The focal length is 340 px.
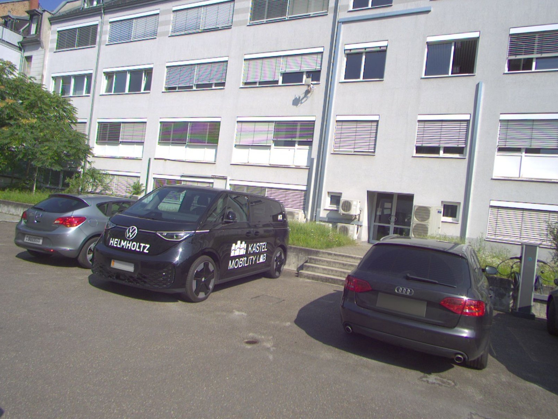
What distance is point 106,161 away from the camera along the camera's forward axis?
21.7 metres

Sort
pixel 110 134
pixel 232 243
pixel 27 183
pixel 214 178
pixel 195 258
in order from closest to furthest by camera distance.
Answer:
pixel 195 258 < pixel 232 243 < pixel 214 178 < pixel 27 183 < pixel 110 134

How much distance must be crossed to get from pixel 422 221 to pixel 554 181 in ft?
14.7

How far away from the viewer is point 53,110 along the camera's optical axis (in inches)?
814

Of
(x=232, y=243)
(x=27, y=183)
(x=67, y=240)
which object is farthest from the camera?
(x=27, y=183)

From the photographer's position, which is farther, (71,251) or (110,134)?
(110,134)

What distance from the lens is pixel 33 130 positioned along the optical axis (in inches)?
721

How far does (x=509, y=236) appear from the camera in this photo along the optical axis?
39.3 ft

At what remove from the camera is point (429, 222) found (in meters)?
12.6

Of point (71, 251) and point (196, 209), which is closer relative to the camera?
point (71, 251)

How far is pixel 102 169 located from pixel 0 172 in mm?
4902

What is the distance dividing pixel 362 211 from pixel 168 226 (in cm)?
1041

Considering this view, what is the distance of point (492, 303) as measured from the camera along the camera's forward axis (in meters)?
3.88

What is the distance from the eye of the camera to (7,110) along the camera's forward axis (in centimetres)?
1770

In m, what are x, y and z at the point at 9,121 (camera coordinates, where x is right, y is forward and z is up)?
(-13.29, 17.78, 4.16)

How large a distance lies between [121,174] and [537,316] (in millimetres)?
20900

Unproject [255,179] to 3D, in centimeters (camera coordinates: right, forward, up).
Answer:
(-114, 1680, 137)

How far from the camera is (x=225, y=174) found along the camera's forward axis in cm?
1762

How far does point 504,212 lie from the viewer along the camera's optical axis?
39.7 ft

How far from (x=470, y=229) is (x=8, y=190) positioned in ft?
73.5

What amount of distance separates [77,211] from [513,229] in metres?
13.3

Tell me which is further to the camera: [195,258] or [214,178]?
[214,178]

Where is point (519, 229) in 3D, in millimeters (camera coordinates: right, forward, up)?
(8584, 11853, -699)
